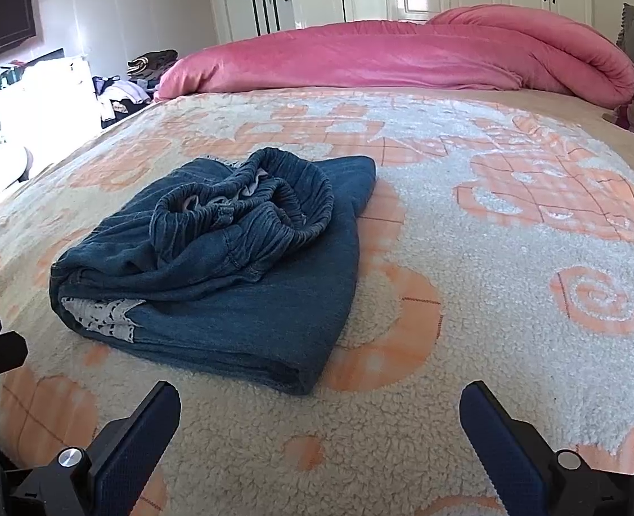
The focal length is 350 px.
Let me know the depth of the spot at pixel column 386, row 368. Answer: 15.3 cm
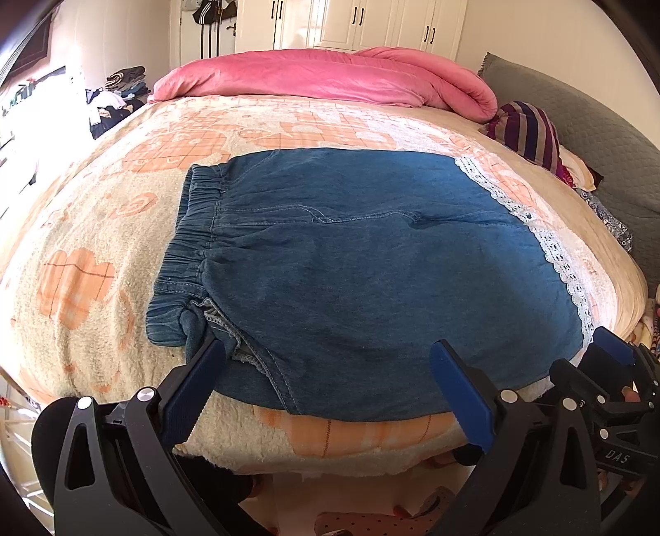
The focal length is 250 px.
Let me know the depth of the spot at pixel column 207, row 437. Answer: 12.9 cm
